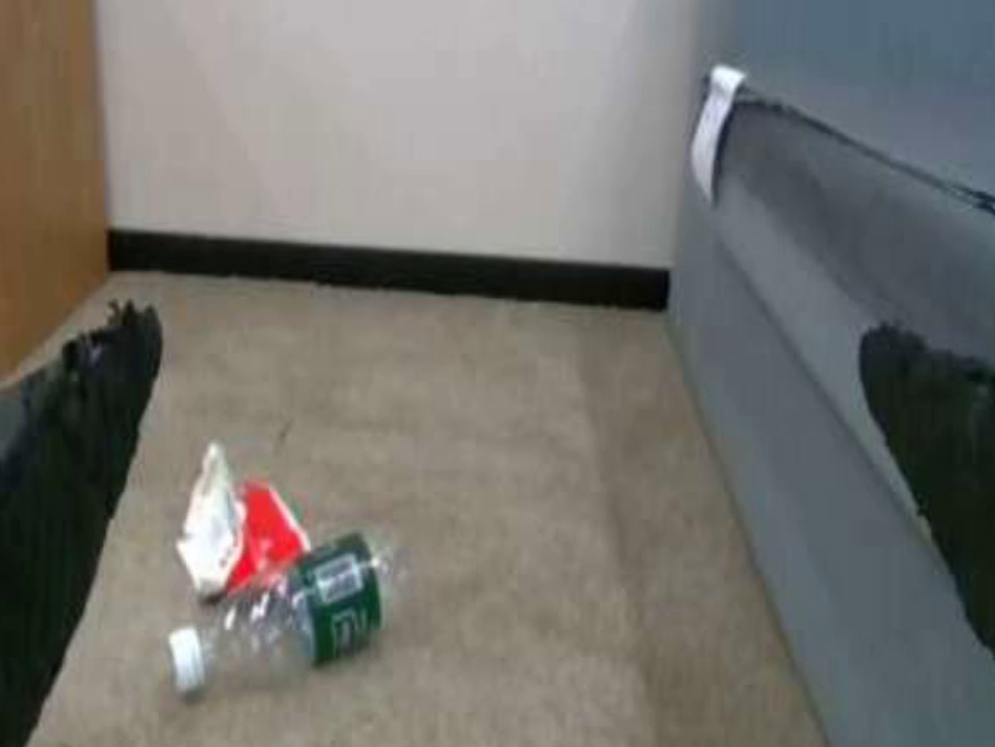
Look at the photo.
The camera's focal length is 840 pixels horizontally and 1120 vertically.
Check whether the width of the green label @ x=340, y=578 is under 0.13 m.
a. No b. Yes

b

